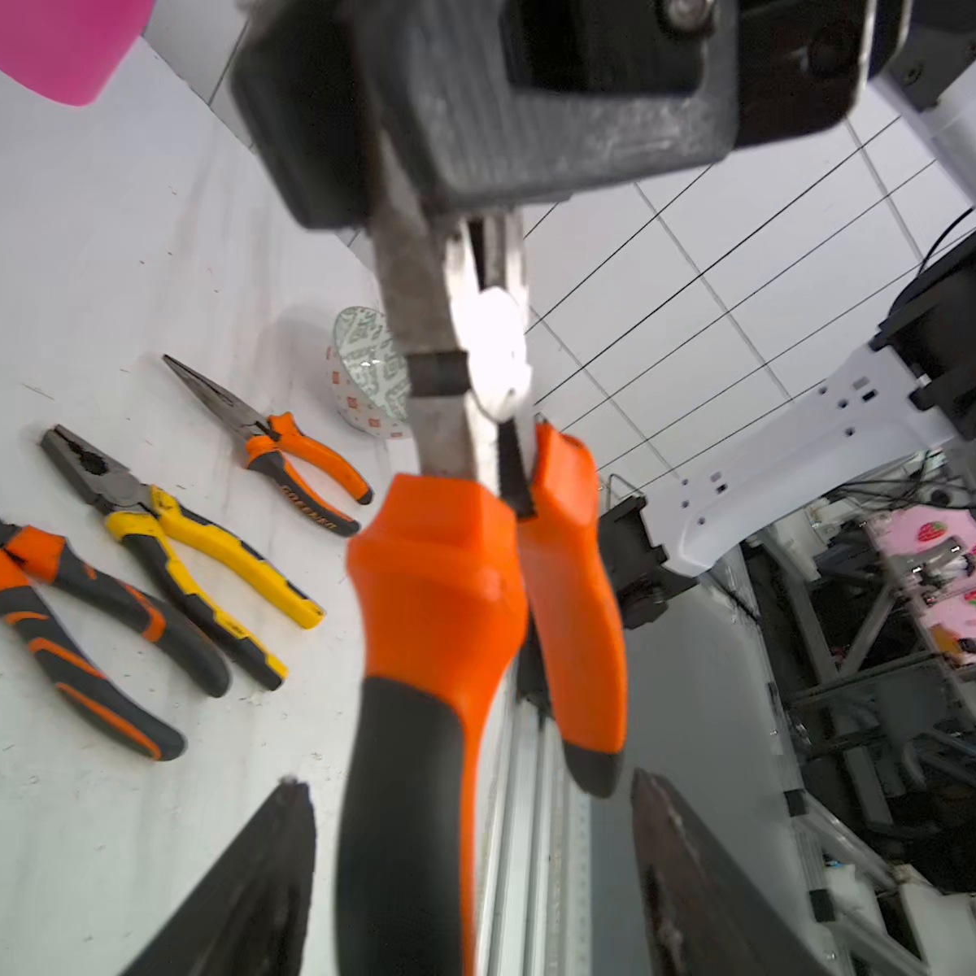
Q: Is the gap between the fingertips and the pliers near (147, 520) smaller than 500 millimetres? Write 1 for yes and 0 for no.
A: 1
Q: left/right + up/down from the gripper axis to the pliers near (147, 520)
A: left 168 millimetres / down 59 millimetres
